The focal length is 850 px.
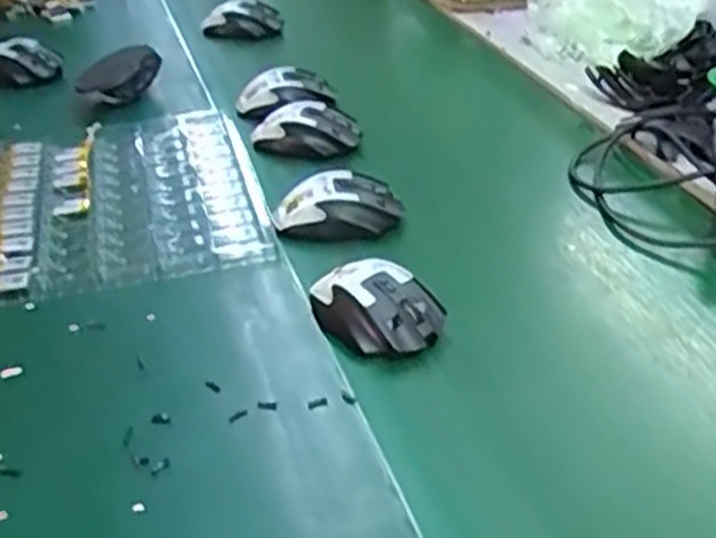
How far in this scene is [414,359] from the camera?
0.634 metres

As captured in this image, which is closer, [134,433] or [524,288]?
[134,433]

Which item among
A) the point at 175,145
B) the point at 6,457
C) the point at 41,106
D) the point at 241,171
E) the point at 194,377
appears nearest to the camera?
the point at 6,457

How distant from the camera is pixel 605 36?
42.00 inches

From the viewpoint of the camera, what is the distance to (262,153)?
3.028 ft

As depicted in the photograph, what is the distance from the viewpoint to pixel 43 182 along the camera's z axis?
2.718 feet

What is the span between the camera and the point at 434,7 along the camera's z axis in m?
1.464

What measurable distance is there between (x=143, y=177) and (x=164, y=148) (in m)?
0.066

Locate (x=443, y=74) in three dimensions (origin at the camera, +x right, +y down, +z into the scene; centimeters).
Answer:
(14.9, -33.9, 149.3)

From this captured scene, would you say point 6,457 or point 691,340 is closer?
point 6,457

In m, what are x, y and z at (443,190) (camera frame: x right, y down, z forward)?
(0.092, -0.085, 0.918)

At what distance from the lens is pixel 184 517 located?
50.1 cm

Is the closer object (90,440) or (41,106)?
(90,440)

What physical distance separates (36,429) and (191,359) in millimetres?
114

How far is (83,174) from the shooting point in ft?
2.752

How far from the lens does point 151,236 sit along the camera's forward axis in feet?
2.479

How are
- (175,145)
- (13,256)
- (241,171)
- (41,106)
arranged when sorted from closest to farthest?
1. (13,256)
2. (241,171)
3. (175,145)
4. (41,106)

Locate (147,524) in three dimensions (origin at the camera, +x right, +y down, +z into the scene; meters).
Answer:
(-0.124, 0.150, 0.501)

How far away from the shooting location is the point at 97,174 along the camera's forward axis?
84.3 cm

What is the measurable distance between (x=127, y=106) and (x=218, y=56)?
22.7 cm

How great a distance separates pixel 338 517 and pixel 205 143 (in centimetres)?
52.4

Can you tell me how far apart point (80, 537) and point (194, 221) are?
1.146ft

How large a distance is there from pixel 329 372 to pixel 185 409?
0.101 meters
